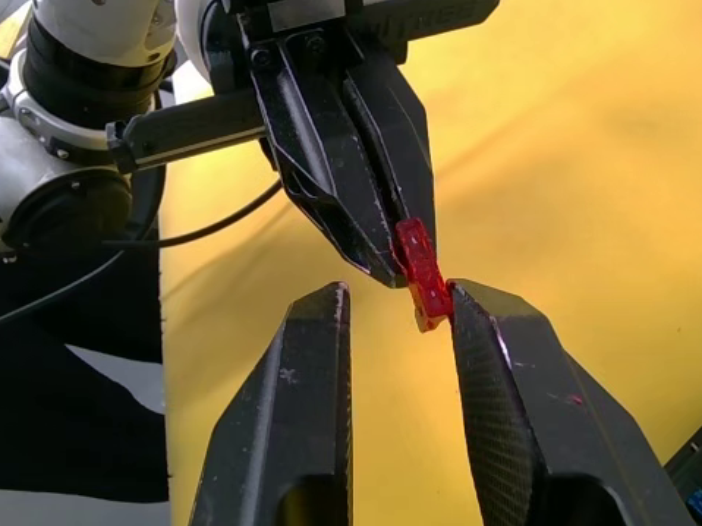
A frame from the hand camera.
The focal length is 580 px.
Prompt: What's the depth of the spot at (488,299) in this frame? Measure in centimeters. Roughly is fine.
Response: 9

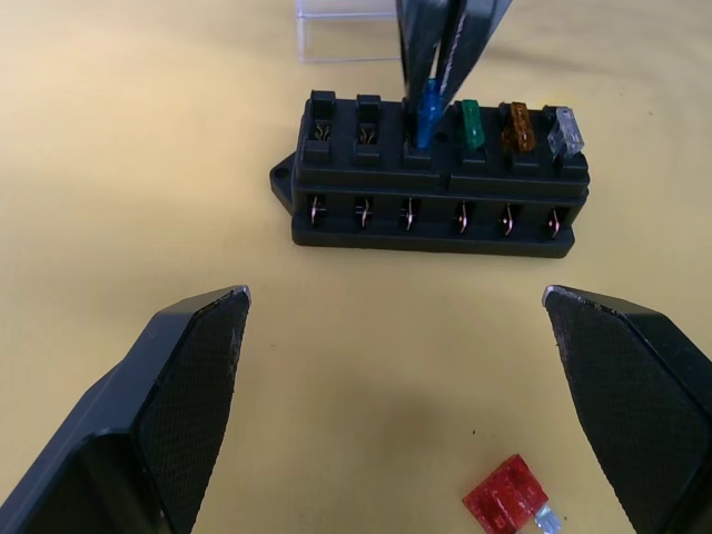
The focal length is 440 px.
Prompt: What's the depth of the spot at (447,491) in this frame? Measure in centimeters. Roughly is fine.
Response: 12

